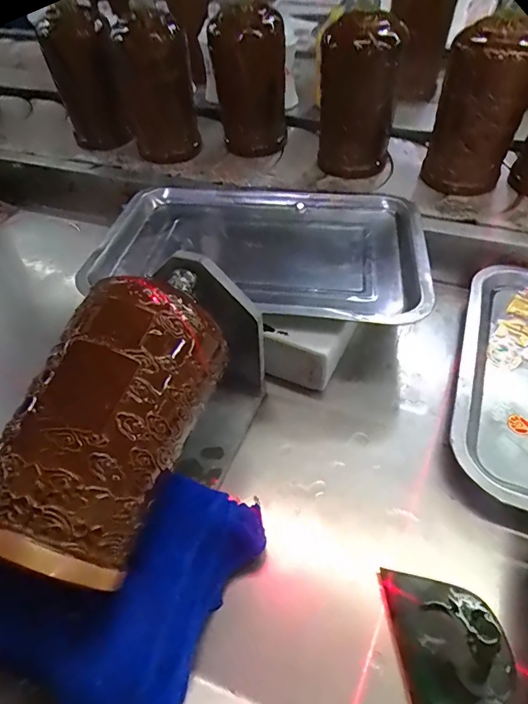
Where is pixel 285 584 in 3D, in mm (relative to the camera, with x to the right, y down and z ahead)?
(13, 146, 269)

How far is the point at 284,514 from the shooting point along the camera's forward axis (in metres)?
0.30

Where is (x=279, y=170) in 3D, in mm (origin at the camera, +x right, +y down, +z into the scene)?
(20, -235, 557)

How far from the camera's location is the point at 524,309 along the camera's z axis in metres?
0.41

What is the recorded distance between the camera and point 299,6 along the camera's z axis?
103.1 centimetres

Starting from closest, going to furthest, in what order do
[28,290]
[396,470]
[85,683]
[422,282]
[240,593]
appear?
[85,683]
[240,593]
[396,470]
[422,282]
[28,290]

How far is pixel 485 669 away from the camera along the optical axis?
22.8 cm

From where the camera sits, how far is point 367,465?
0.32 meters

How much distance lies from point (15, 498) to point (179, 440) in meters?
0.08

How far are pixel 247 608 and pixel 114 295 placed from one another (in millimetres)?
201

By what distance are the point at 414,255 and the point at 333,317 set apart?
10.8cm

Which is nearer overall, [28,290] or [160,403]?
[160,403]

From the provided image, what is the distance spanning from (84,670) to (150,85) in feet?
1.90

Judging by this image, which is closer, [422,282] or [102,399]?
[102,399]

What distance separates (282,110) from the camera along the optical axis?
0.56 m

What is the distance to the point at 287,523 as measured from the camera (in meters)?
0.29

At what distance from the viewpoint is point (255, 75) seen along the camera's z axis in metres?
0.50

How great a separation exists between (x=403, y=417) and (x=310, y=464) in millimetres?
86

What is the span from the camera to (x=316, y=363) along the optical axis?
34.0 centimetres

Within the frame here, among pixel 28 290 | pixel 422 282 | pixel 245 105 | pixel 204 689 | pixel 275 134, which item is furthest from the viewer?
pixel 275 134

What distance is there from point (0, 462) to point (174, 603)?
0.11 m

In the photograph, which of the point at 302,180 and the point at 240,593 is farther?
the point at 302,180

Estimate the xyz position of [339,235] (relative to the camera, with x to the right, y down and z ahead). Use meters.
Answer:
(0.077, -0.119, 0.443)
